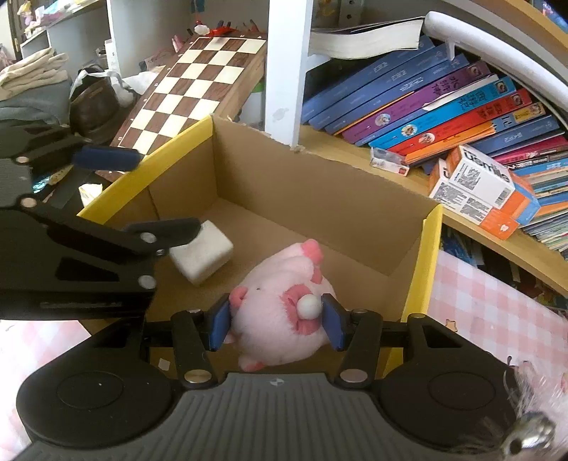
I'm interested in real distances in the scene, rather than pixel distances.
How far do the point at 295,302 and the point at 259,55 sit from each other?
335 mm

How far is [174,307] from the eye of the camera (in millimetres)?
247

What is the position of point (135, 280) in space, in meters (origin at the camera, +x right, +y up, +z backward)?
(-0.055, -0.017, -0.093)

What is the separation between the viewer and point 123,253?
0.330ft

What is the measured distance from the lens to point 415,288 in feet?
0.519

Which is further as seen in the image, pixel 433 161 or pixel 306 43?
pixel 433 161

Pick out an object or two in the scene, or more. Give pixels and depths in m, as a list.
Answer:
- books (425, 100): 0.269 m
- chessboard (188, 85): 0.305 m
- cardboard box (320, 199): 0.255 m
- white block (202, 252): 0.250 m
- plush toy (280, 319): 0.120 m

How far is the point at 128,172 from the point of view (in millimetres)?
188

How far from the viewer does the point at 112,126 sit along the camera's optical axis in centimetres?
32.2

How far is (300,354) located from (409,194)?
0.155 m

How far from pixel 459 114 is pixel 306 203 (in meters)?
0.242

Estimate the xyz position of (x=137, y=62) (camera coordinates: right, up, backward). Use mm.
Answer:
(-315, 398, -446)

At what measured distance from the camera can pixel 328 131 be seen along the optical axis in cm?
37.6

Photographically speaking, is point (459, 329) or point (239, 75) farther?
point (239, 75)

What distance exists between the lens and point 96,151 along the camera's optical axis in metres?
0.146

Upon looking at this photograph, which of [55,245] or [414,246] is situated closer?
[55,245]

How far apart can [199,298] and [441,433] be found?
0.249m

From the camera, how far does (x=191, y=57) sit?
320 mm
